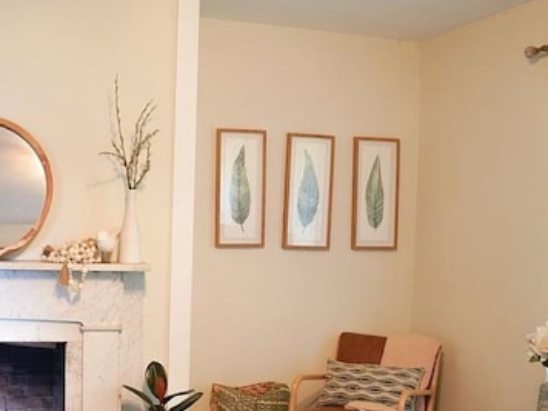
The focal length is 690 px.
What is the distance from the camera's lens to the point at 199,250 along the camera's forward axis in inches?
173

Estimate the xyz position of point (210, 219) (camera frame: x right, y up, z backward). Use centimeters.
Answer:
(-41, -9, -441)

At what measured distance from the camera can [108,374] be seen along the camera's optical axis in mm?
3426

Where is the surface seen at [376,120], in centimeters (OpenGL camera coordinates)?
(68, 57, -479)

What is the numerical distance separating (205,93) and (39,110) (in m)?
1.22

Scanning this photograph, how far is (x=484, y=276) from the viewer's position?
420 centimetres

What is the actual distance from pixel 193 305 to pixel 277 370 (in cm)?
73

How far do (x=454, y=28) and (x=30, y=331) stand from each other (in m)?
3.16

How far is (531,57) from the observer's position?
3.90 m

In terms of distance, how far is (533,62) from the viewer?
3.90m

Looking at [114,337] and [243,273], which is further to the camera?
[243,273]

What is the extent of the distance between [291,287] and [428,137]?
1.36 meters

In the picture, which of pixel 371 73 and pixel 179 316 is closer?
pixel 179 316

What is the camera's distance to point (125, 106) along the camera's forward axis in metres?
3.60

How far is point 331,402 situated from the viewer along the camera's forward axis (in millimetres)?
4170

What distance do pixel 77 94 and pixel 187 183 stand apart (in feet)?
2.43

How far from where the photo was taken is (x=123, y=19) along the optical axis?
3.60 metres

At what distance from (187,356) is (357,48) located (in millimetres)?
2388

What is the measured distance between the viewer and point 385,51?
189 inches

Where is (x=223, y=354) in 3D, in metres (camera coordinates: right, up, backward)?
(-0.33, -0.97, -4.43)
